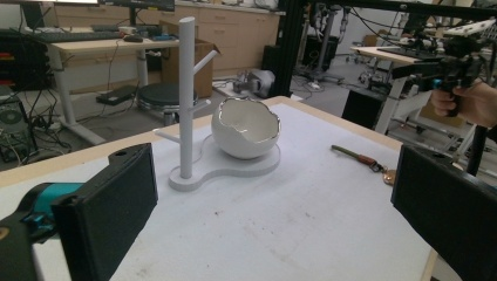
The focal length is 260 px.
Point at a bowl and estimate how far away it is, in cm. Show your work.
Position in the image: (245, 125)
Edge pixels: (212, 128), (279, 128)
Span in pixels = 279 - 212 = 67 px
Actual span: about 13.2 cm
Depth = focal length * actual span / span in pixels = 260 * 13.2 / 67 = 51.2 cm
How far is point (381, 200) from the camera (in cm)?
46.7
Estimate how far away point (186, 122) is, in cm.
38.7
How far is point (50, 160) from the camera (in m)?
0.464
